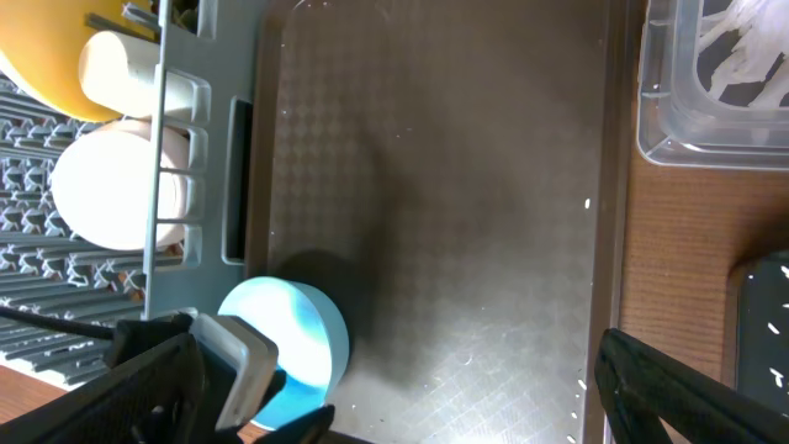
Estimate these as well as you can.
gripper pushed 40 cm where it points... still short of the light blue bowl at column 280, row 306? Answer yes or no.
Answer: No
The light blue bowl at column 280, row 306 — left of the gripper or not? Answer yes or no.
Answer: Yes
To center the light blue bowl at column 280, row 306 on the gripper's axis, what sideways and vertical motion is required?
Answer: Left by 9.6 cm, then down by 13.9 cm
